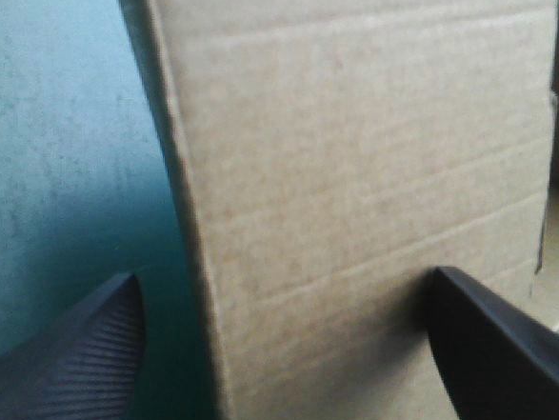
> Tell me the distance from the camera to the surface at [359, 40].
3.5 in
> How much distance separates the camera from the surface at [343, 240]?
4.0 in
> Find the depth of the surface at [473, 341].
3.8 in
> Which one is less deep in the scene, the surface at [422, 346] or the surface at [321, 285]?
the surface at [321, 285]
> What is the depth separation between the surface at [375, 0] and the surface at [351, 386], the farther of the two?
1.1 in
> Calculate the distance from the surface at [473, 341] to the surface at [343, 240].
1.3 in
> How far apart are the surface at [321, 285] and the surface at [351, 386] in real space, point to point?
1.2 in
